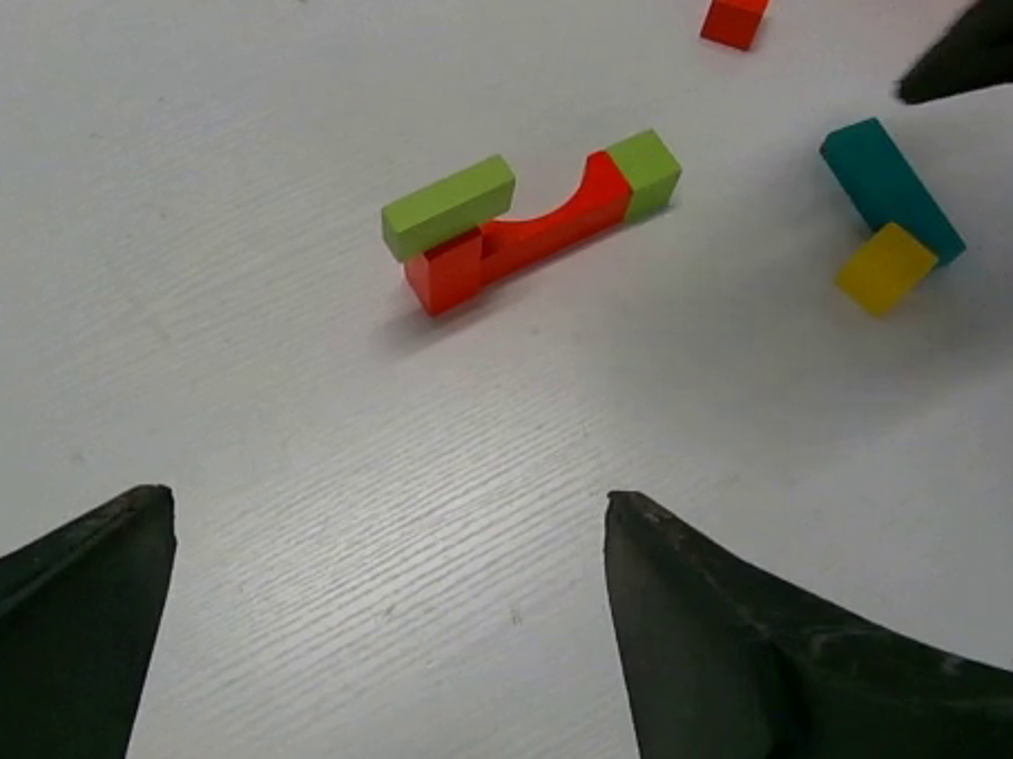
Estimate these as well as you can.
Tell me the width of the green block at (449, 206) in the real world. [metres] 0.021 m
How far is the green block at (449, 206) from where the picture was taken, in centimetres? 32.0 cm
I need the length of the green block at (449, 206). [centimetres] 5.3 cm
